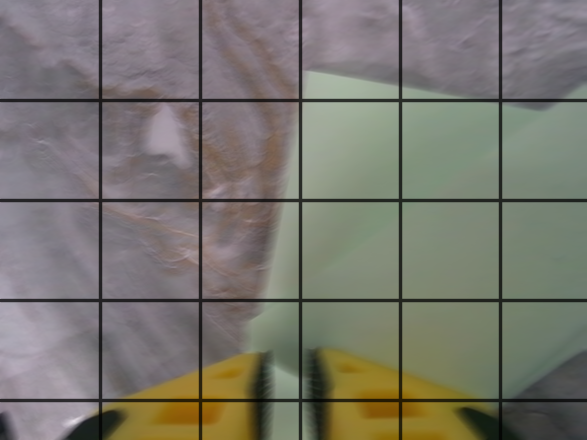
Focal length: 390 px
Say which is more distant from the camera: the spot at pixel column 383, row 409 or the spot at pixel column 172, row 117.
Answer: The spot at pixel column 172, row 117.
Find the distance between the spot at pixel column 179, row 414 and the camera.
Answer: 2.7 inches.
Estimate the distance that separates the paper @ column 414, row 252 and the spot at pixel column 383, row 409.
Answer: 1.2 inches.
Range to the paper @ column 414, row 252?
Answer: 3.0 inches.
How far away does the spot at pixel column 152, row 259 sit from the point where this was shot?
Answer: 5.2 inches.
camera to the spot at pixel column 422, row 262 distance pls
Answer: 2.9 inches.
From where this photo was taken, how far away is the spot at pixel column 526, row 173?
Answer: 2.5 inches.
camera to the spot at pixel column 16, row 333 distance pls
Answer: 9.3 inches.
